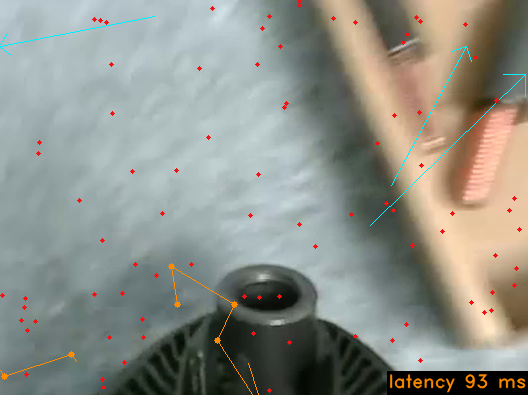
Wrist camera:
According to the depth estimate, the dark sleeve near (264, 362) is eleven centimetres from the camera.
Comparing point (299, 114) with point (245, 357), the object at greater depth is point (299, 114).
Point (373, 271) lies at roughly seventeen centimetres from the camera.
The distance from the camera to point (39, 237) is nineteen centimetres.
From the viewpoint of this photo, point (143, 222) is nineteen centimetres away.
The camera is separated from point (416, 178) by fourteen centimetres.
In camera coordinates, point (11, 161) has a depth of twenty centimetres.
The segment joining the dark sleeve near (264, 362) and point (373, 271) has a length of seven centimetres.
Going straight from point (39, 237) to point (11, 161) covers three centimetres.
